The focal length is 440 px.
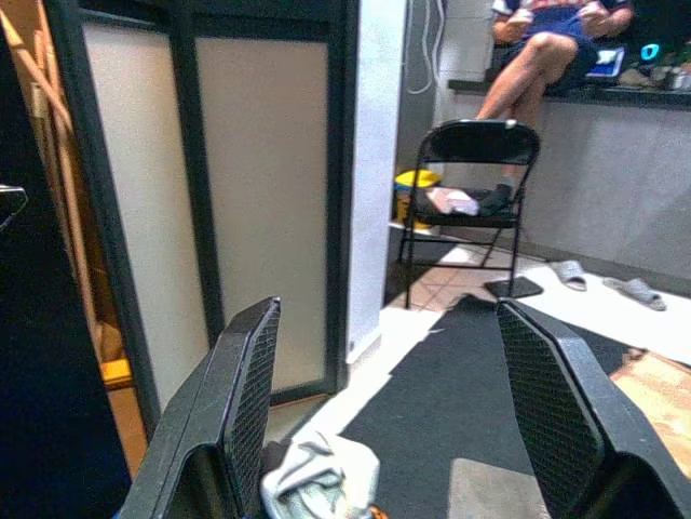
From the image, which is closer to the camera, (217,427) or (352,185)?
(217,427)

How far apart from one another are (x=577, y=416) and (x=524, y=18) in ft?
6.58

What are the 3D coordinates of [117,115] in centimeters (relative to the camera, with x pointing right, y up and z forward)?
(-38.1, 23.2, 72.2)

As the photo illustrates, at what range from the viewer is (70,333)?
363 mm

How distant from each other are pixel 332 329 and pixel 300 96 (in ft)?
2.04

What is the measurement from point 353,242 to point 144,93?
0.60 metres

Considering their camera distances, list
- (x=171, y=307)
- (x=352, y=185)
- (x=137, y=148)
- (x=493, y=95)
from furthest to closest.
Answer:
(x=493, y=95) > (x=352, y=185) > (x=171, y=307) > (x=137, y=148)

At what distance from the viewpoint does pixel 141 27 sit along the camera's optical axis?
0.72 m

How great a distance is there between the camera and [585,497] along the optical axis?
74 mm

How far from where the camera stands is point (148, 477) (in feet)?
0.21

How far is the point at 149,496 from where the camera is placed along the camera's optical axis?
6.2 centimetres

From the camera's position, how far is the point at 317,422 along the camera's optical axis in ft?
3.95

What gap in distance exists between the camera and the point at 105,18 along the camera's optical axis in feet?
2.19

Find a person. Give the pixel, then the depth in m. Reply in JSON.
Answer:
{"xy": [539, 42], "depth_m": 1.558}

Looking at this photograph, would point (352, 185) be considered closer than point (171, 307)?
No

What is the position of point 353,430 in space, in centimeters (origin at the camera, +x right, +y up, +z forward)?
(1.9, -47.4, 118.3)

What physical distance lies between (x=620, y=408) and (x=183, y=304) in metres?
0.95

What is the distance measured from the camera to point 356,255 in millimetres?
1197

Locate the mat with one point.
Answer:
(475, 378)
